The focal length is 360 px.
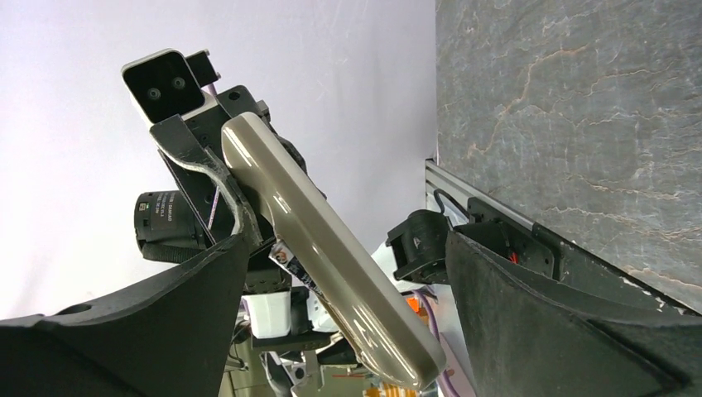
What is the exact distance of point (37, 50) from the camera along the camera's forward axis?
59.0 cm

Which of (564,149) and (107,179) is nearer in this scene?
(564,149)

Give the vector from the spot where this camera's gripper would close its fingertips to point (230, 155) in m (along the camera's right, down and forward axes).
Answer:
(-0.050, -0.036, 0.004)

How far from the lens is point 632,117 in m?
0.274

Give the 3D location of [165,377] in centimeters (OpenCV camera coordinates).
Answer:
(-4.3, 4.2, 8.3)

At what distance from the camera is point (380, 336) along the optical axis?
12.0 centimetres

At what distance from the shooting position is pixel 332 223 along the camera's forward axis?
0.437 feet

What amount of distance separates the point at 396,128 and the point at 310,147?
6.88 inches

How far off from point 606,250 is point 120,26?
2.481ft

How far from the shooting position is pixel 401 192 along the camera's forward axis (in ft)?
2.502

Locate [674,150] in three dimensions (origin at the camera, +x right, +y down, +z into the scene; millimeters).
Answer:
(226, -33, 246)

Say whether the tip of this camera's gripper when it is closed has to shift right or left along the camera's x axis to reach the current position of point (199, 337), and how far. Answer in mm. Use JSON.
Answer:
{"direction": "left", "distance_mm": 41}

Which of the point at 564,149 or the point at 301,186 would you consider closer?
the point at 301,186

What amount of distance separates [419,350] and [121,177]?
2.372ft

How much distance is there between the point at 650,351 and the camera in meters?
0.049

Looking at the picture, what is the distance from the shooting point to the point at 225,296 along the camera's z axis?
4.79 inches

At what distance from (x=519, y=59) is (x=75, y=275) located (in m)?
0.870

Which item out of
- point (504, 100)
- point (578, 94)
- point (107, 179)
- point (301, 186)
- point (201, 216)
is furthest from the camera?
point (107, 179)

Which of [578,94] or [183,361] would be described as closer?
[183,361]

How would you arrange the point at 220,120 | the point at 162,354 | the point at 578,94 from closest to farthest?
the point at 162,354 → the point at 220,120 → the point at 578,94

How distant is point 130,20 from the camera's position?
1.960 ft

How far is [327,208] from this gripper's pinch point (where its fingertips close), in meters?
0.020

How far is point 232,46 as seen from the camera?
633mm

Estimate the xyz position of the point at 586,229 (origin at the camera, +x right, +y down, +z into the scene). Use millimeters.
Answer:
(223, 29, 334)

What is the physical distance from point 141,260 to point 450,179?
632 mm

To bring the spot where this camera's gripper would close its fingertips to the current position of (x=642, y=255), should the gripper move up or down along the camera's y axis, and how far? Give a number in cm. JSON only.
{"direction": "down", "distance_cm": 2.8}

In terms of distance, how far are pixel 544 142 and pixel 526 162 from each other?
3.9 cm
